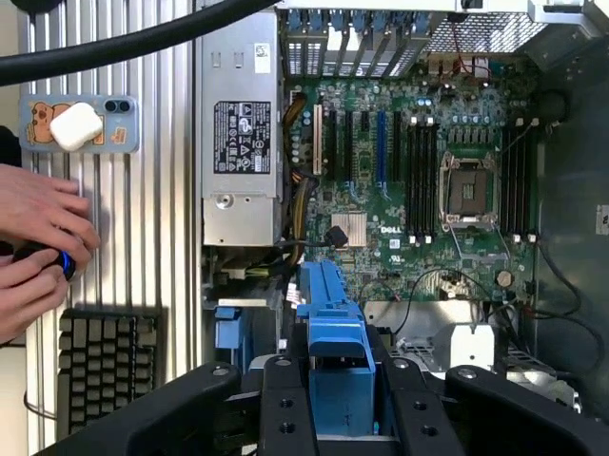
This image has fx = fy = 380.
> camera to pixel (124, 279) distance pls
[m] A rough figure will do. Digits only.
0.51
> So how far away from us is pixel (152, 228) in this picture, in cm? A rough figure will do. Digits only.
50
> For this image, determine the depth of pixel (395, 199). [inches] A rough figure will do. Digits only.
19
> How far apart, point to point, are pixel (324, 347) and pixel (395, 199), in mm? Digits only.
399
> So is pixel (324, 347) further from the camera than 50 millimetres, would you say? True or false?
True
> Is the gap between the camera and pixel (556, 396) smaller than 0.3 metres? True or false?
False
